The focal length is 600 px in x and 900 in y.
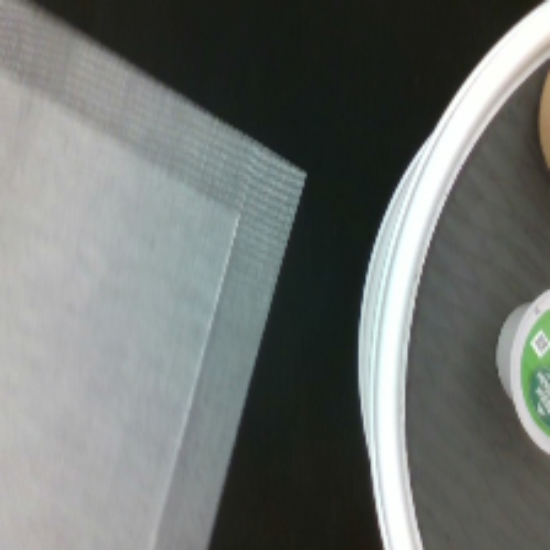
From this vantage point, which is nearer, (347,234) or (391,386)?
(391,386)

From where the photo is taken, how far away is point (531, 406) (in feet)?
0.877

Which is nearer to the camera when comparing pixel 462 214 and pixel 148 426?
pixel 462 214

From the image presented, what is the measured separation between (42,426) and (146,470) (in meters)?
0.091

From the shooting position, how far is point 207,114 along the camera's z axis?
1.662 ft

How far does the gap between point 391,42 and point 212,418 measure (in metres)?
0.253

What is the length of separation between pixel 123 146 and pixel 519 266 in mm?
331

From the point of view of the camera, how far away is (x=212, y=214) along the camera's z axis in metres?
0.504

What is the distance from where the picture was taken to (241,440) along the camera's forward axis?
0.496 metres

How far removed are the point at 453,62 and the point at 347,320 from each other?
163 mm

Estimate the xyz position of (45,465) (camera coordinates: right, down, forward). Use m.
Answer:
(-0.199, 0.106, 0.509)

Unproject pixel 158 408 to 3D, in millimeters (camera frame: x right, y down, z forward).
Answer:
(-104, 74, 502)

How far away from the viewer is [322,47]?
499 mm

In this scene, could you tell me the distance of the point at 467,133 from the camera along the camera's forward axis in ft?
1.008

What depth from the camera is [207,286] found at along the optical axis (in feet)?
1.647

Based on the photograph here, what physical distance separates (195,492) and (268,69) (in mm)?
241

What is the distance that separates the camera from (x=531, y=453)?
313 millimetres

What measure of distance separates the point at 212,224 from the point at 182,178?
36 mm

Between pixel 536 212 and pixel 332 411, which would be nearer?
pixel 536 212

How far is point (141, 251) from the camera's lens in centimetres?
50.7

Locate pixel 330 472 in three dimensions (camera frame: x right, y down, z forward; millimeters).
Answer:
(37, 107, 489)
